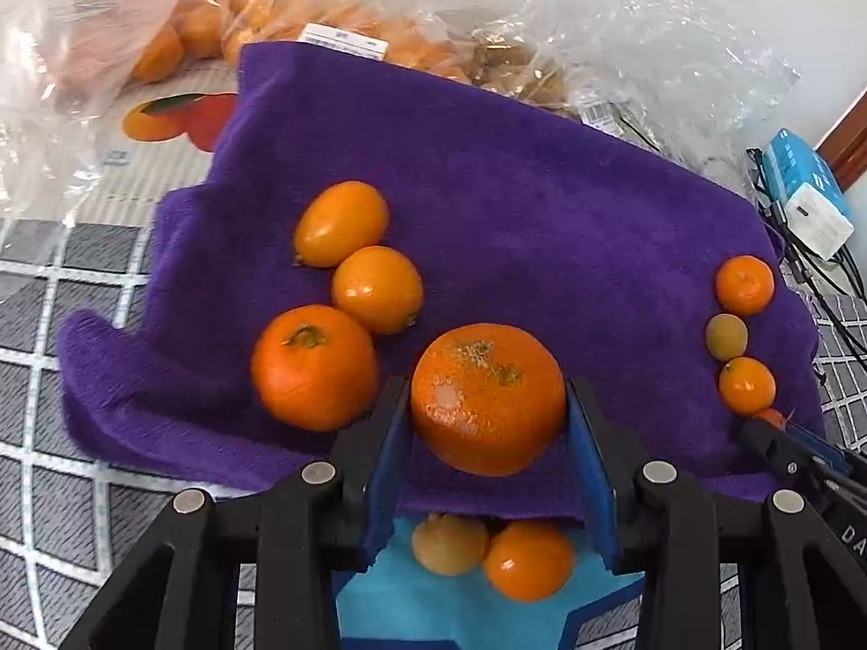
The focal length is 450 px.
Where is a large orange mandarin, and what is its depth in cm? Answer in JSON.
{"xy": [488, 397], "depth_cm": 9.7}
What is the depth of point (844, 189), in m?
0.49
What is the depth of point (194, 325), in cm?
12.4
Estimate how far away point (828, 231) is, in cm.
36.3
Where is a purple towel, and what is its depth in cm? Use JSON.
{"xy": [531, 236], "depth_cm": 22.9}
